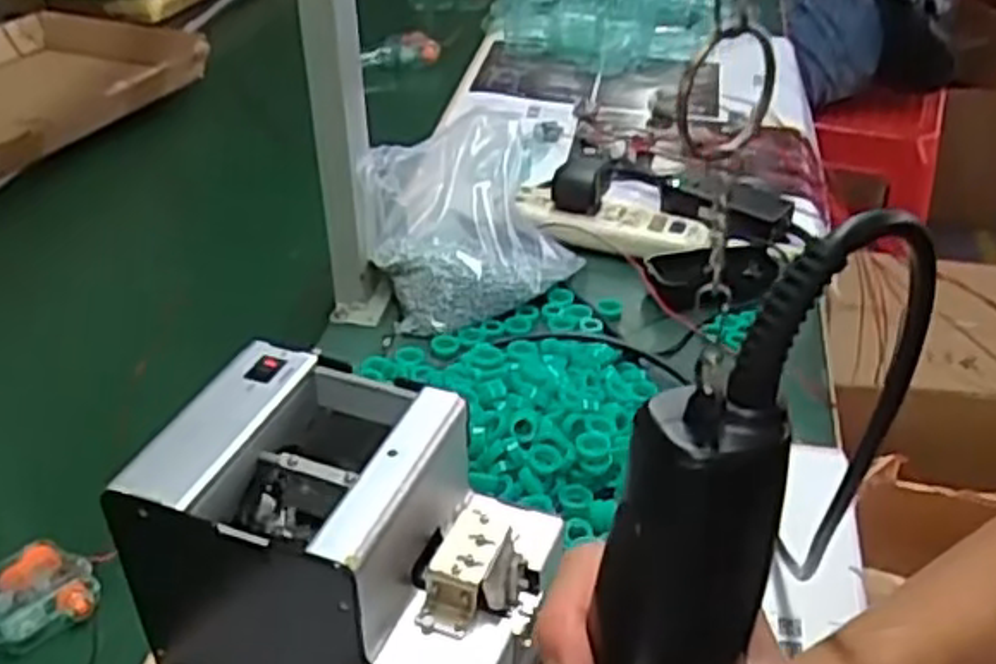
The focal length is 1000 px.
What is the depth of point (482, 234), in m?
0.780
